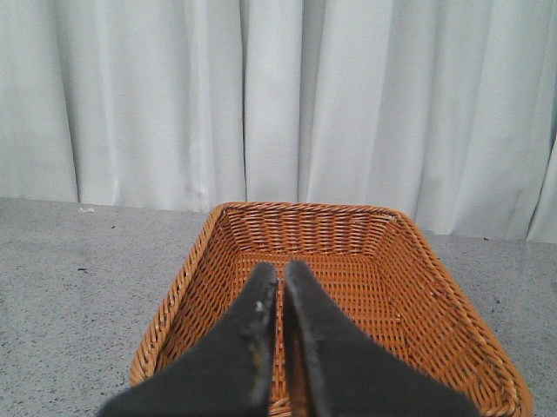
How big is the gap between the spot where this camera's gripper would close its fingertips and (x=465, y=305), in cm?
28.1

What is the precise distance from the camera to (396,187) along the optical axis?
2.143 ft

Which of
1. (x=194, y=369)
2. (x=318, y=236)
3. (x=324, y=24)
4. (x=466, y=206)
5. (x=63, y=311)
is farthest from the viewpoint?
(x=466, y=206)

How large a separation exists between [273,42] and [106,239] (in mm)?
355

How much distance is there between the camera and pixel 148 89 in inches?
25.17

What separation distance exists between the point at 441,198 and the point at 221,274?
15.05 inches

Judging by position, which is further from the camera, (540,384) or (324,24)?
(324,24)

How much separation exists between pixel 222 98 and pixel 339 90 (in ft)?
0.55

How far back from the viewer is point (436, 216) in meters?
0.67

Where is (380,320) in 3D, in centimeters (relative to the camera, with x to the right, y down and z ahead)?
(9.7, 12.3, 41.1)

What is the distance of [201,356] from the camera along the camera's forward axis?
0.212ft

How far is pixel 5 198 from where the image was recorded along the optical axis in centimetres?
71.8

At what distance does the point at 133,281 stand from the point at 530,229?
1.852ft

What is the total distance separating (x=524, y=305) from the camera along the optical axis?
0.48 m

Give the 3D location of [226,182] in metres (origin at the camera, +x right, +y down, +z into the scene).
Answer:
(-0.082, -0.014, 0.668)

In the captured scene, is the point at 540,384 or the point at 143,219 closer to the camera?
the point at 540,384

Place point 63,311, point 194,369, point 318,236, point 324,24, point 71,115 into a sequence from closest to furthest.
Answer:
point 194,369
point 63,311
point 318,236
point 324,24
point 71,115

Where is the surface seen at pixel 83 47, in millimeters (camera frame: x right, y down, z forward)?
(-292, -215, 646)

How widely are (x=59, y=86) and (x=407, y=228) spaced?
0.55 m

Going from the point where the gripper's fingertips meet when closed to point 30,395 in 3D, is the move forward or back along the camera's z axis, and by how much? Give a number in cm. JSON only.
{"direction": "forward", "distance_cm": 20.9}

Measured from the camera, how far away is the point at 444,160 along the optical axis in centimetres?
64.9

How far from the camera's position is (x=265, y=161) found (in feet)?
2.14

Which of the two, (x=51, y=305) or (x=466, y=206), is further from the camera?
(x=466, y=206)

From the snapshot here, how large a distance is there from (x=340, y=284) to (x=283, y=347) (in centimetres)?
38.4

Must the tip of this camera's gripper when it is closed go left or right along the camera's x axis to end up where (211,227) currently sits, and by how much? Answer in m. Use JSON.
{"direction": "left", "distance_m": 0.075}

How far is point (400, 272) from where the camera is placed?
0.46 meters

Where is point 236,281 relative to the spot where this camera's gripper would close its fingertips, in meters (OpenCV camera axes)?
(-0.047, 0.066, 0.357)
